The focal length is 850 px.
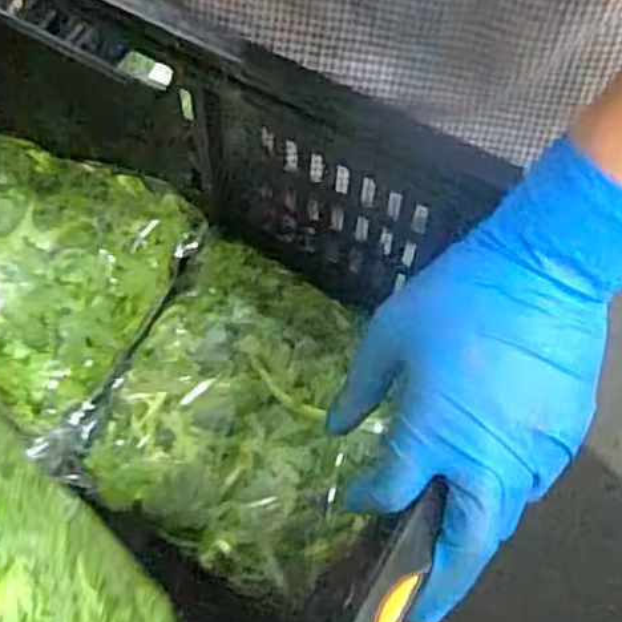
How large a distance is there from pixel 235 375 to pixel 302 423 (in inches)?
1.85

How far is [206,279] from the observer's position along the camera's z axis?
52.5cm

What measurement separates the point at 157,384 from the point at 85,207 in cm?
12.8

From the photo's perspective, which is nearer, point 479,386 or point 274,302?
point 479,386

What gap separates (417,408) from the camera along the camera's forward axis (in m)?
0.31

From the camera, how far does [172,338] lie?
507 millimetres

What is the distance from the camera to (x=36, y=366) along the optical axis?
0.47 meters

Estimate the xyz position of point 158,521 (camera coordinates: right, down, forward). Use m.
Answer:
(-0.082, 0.114, 0.448)

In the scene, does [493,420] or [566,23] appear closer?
[493,420]

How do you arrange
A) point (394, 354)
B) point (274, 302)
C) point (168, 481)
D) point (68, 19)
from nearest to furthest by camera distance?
point (394, 354) < point (168, 481) < point (274, 302) < point (68, 19)

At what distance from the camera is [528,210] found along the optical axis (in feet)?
1.02

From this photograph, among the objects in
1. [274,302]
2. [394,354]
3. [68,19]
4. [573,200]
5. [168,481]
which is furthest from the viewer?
[68,19]

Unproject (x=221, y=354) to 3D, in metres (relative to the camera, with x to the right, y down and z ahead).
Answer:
(-0.052, 0.026, 0.489)

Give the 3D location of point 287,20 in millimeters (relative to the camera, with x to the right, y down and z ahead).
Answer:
(-15, -179, 533)

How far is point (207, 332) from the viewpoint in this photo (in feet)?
1.63

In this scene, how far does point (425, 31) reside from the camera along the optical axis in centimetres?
51.9

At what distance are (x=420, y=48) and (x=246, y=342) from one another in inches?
8.24

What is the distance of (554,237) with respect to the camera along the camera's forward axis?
305 mm

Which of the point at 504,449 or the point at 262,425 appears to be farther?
the point at 262,425

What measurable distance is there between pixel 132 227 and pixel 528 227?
0.29m

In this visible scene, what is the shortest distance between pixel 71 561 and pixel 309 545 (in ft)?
0.56

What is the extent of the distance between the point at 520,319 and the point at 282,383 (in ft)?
0.66

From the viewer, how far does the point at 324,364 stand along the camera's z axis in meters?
0.50
